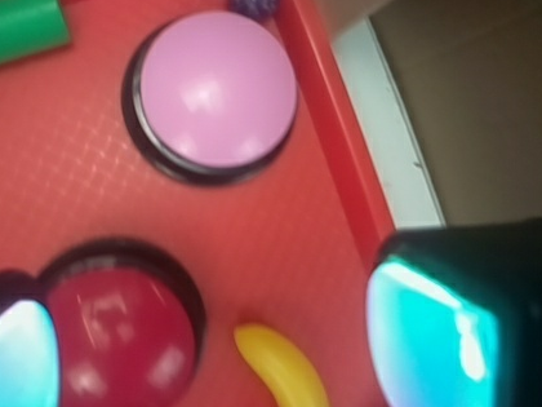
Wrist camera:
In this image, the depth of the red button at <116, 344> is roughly 16 cm.
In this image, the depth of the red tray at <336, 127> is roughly 22 cm.
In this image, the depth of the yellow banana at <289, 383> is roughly 19 cm.
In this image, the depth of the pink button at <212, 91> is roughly 18 cm.
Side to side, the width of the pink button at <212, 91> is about 7 cm.
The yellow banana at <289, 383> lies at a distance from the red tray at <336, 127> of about 12 cm.
